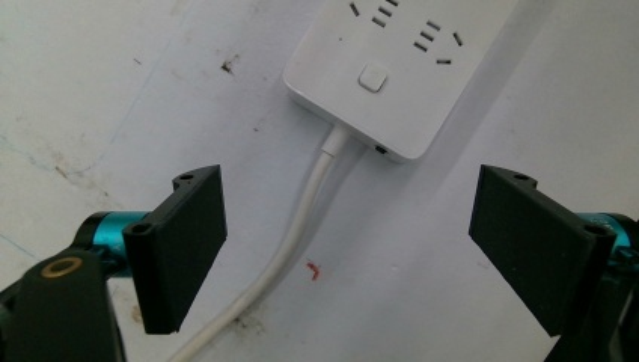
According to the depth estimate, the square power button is 167 mm from the camera.
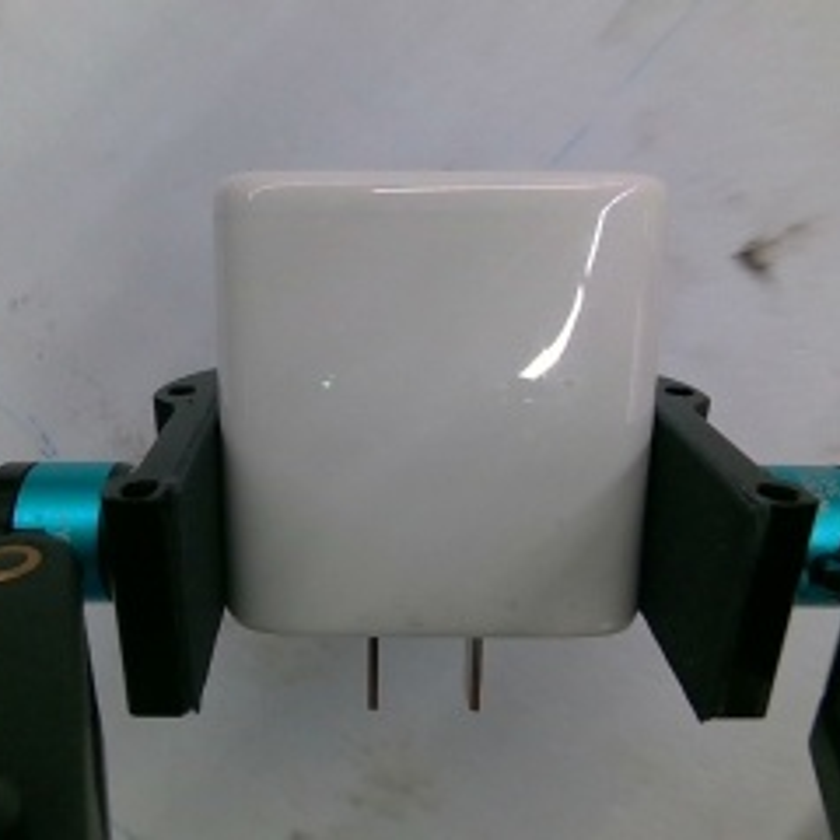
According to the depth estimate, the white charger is 83 mm from the camera.
